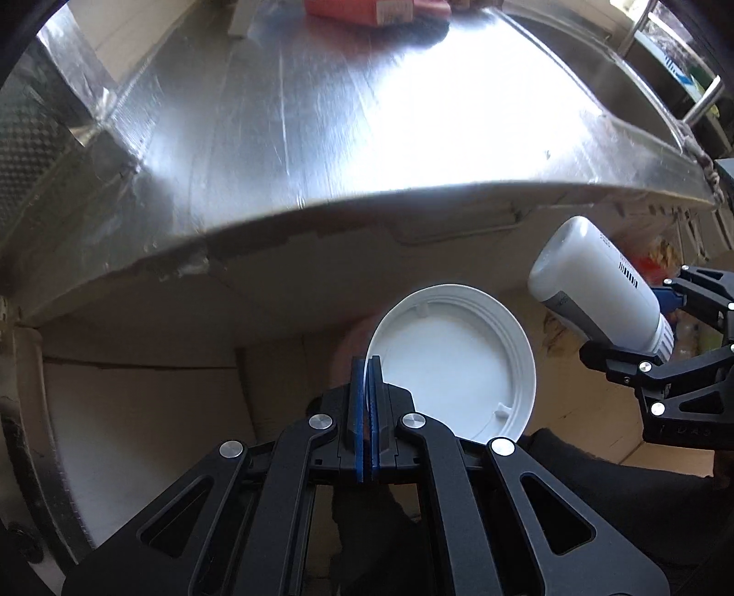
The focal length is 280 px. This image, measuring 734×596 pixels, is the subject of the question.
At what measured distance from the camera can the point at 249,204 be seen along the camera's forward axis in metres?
0.128

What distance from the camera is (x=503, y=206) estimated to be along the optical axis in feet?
0.536

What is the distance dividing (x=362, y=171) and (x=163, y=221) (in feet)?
0.379

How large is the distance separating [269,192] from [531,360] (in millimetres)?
159

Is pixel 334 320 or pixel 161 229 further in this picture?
pixel 334 320

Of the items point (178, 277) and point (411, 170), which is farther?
point (178, 277)

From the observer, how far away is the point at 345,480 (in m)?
0.066

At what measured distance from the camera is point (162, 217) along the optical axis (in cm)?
12.7

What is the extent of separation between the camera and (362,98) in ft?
0.478

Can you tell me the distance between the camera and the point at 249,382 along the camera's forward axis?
2.836 ft

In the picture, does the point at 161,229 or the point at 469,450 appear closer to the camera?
the point at 469,450

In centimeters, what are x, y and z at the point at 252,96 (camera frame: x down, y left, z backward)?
(-14.2, 7.8, -14.7)

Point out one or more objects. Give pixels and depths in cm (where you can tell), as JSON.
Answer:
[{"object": "steel counter", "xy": [367, 114], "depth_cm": 14.2}, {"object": "round white plastic lid", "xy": [458, 361], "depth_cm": 13.2}, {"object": "bottle", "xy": [601, 298], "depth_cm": 10.6}, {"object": "red box", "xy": [362, 9]}]

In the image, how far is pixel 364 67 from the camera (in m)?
0.155

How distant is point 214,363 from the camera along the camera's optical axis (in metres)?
0.646

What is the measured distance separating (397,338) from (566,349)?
1.099 meters

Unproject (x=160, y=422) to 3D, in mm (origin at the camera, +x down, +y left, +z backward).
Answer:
(212, 354, -361)

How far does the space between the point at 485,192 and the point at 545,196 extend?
0.056m
